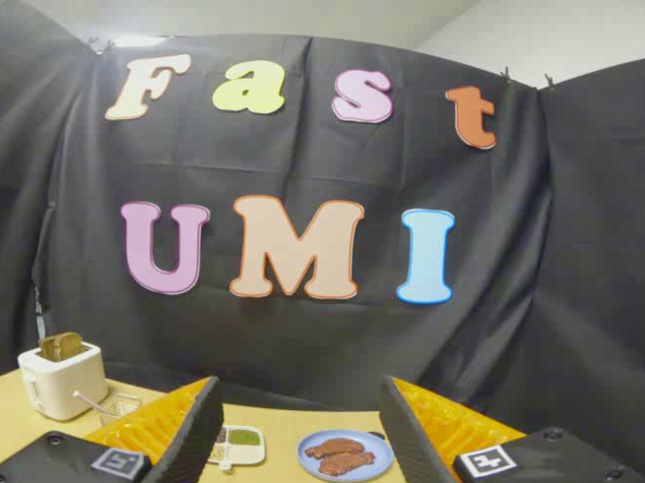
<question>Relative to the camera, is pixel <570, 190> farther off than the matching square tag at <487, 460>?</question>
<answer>yes</answer>
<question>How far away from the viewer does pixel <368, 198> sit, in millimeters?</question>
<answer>870 mm</answer>
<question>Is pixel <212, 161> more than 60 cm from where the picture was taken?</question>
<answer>yes</answer>
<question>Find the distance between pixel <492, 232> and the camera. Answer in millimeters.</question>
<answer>854 mm</answer>
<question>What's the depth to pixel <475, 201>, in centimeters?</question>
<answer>87.6 cm</answer>
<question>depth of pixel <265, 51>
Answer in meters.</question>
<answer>0.923 m</answer>
